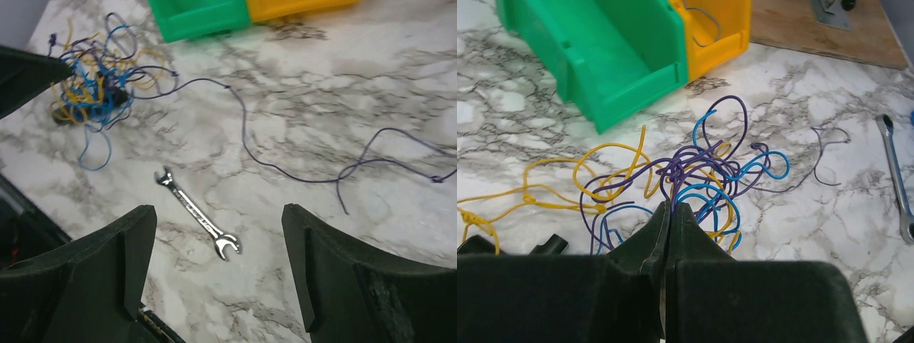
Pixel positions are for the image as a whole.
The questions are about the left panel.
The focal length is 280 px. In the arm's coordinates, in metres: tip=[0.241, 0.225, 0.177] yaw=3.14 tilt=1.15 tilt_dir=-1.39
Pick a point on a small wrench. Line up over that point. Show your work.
Small wrench: pixel (192, 211)
Going straight down, the gripper lands at: (282, 225)
Error right in the picture ≈ -0.107 m
Error up in the picture ≈ 0.020 m
Picture right, in the arm's axes = (cos(yaw), sin(yaw)) = (cos(3.14), sin(3.14)) = (-1.000, 0.002)
Picture up, in the arm's axes = (-sin(yaw), cos(yaw)) = (-0.002, -1.000)
Move = error right × picture right + error up × picture up = -0.107 × (-1.000, 0.002) + 0.020 × (-0.002, -1.000) = (0.107, -0.020) m
Goal = tip + move = (0.241, 0.225) + (0.107, -0.020) = (0.348, 0.205) m
Distance to move = √(0.107² + (-0.020)²) = 0.109 m
Lined up before moving (within 0.02 m)? 0.109 ≥ 0.02, so no
